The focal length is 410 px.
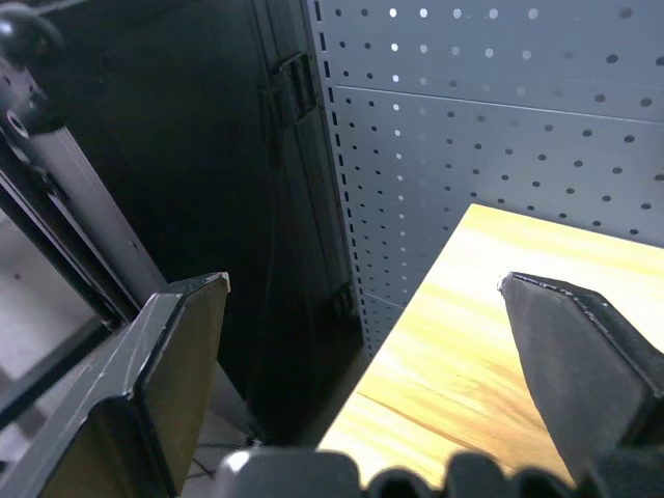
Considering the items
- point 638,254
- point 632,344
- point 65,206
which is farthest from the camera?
point 65,206

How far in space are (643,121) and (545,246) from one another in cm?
11.5

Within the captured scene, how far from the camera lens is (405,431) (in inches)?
10.16

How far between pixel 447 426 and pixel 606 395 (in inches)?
8.11

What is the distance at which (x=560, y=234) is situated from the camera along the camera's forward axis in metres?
0.354

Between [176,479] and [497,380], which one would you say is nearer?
[176,479]

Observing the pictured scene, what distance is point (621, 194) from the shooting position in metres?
0.326

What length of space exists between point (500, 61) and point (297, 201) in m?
0.418

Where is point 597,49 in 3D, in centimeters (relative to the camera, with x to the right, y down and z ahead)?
(17.9, -13.7, 27.2)

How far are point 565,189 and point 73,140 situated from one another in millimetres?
445

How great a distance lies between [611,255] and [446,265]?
13.0cm

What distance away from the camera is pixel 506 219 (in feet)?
1.271

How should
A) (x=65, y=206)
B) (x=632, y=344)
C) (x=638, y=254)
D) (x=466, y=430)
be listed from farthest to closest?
(x=65, y=206) > (x=638, y=254) > (x=466, y=430) > (x=632, y=344)

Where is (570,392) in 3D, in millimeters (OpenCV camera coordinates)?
(45, 27, 76)

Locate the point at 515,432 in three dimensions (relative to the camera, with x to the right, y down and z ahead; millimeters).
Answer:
(109, 108, 241)

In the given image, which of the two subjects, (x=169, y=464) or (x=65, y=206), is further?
(x=65, y=206)

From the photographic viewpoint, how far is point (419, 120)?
39.2cm

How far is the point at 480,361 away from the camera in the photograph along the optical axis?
11.09 inches

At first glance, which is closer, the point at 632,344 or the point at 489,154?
the point at 632,344

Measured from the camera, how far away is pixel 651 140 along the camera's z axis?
0.951 feet

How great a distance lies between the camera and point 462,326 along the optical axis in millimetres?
309

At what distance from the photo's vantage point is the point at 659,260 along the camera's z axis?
0.310 m

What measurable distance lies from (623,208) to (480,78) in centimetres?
15.9
